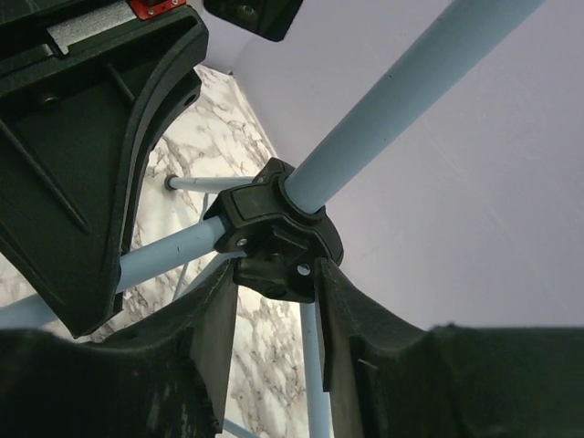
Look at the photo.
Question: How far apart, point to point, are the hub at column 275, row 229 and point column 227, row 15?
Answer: 10.9 cm

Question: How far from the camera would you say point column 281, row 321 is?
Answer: 43.7 cm

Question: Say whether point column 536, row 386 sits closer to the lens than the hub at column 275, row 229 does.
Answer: yes

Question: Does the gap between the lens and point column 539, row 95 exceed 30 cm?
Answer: yes

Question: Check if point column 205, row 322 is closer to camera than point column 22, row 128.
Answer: yes

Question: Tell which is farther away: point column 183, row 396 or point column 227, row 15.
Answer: point column 227, row 15

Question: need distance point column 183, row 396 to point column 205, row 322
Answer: 2.0 cm

